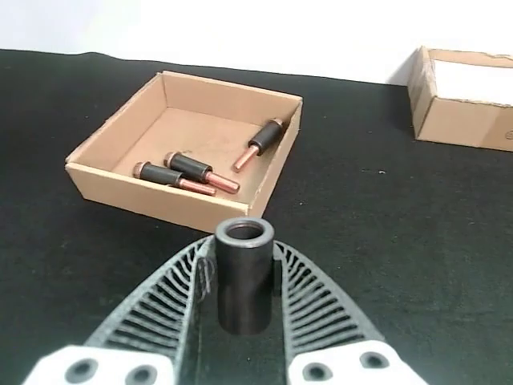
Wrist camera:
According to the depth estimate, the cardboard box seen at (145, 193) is 286 mm from the camera.
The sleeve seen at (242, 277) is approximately 18 mm in width.
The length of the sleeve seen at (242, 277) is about 40 mm.
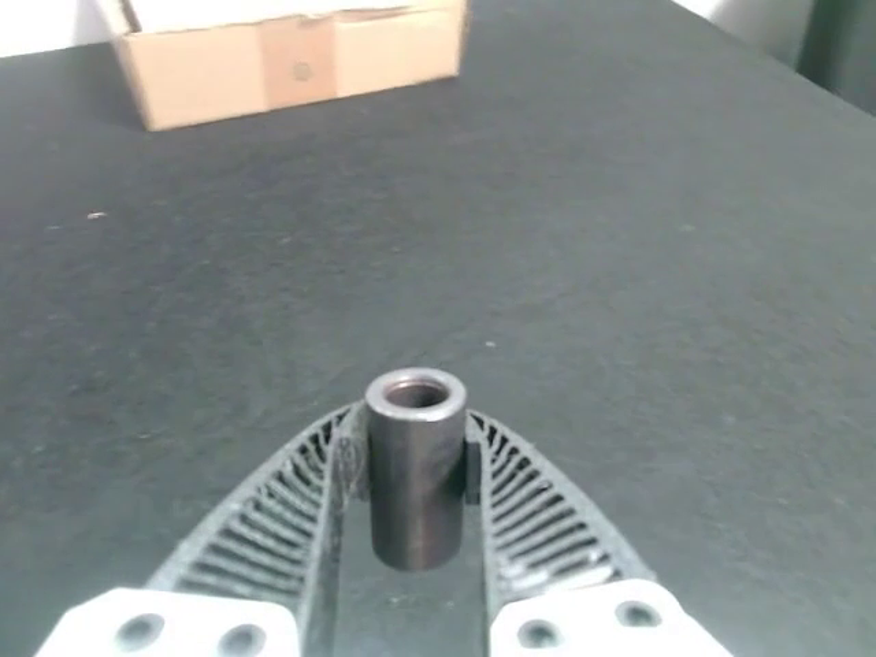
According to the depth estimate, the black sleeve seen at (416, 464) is 117 mm from the camera.
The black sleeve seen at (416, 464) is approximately 19 mm in width.
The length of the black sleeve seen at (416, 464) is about 41 mm.
